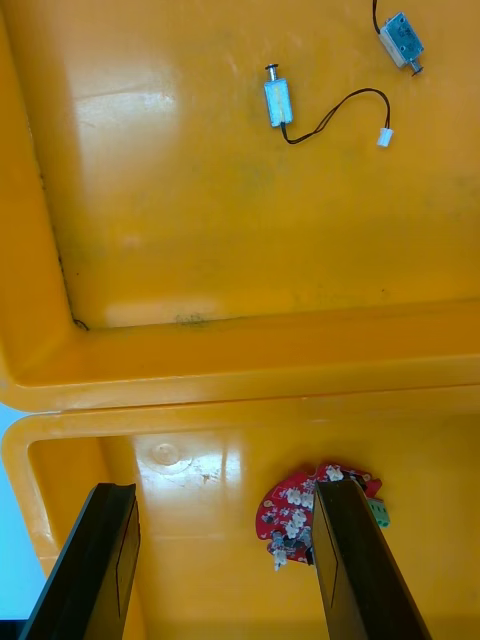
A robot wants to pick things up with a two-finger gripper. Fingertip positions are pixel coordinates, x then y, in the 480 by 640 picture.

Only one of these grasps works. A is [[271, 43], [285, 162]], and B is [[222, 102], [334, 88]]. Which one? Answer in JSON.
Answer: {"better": "B", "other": "slips"}

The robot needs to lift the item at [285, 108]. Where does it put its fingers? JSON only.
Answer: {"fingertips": [[244, 104], [308, 86]]}

